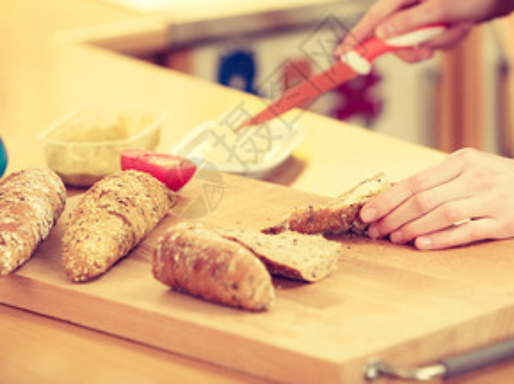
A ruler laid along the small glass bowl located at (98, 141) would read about 0.10 m.
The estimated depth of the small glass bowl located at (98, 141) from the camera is 1.47 m.
